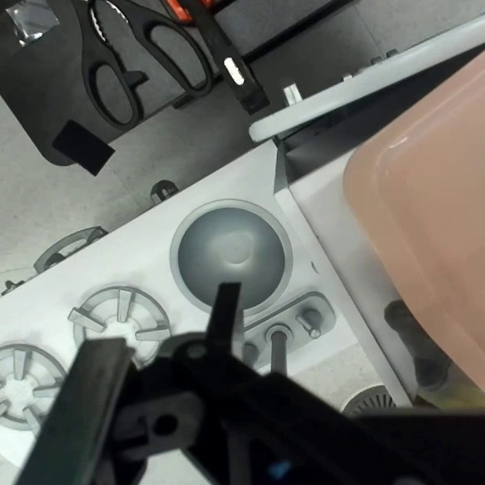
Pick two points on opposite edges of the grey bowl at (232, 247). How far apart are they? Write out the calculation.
Actual span ≈ 16.0 cm
Edge pixels: (171, 249), (291, 263)
Span in the image = √((291 - 171)² + (263 - 249)²) = 121 px
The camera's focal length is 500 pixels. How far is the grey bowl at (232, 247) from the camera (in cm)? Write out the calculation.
Depth = focal length · actual span / span in the image = 500 · 16.0 / 121 = 66.1 cm
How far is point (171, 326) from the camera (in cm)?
68.5
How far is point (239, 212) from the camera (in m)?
0.656
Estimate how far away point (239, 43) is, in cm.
36.3
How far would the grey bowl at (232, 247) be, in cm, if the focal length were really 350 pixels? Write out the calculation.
Depth = focal length · actual span / span in the image = 350 · 16.0 / 121 = 46.3 cm
